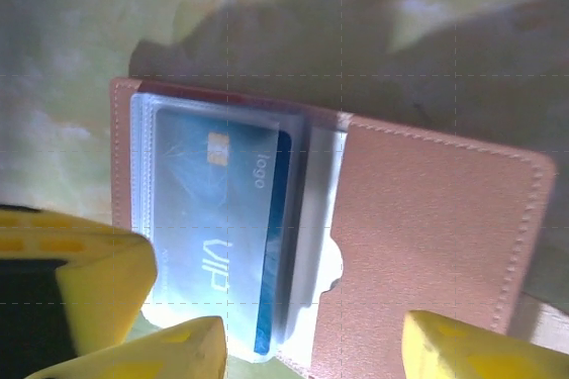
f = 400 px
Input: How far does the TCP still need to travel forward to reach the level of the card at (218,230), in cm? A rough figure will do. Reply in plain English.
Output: Close to 5 cm.
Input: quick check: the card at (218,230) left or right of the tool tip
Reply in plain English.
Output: Confirmed: left.
